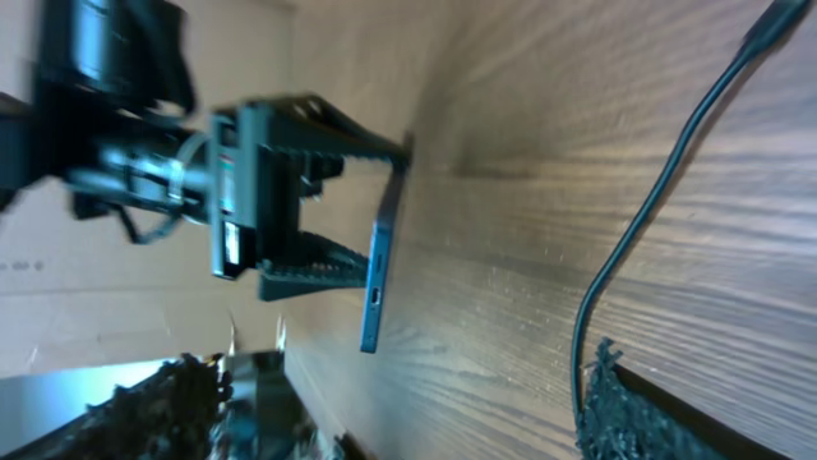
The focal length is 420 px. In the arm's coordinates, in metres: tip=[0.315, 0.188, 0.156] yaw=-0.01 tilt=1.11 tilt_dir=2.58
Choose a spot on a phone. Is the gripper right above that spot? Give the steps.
Phone: at (375, 298)
Going straight down, the gripper lands at: (738, 320)
Offset right in the image ≈ -0.084 m
Offset up in the image ≈ 0.009 m
Image right, in the arm's axes = (cos(yaw), sin(yaw)) = (cos(-0.01), sin(-0.01)) = (1.000, -0.010)
Image up, in the arm's axes = (-sin(yaw), cos(yaw)) = (0.010, 1.000)
Move = offset right × image right + offset up × image up = -0.084 × (1.000, -0.010) + 0.009 × (0.010, 1.000) = (-0.084, 0.010) m
Target = tip + move = (0.315, 0.188) + (-0.084, 0.010) = (0.231, 0.198) m
Distance to move = √((-0.084)² + 0.010²) = 0.085 m
Lined up (within 0.02 m)? 0.085 ≥ 0.02, so no
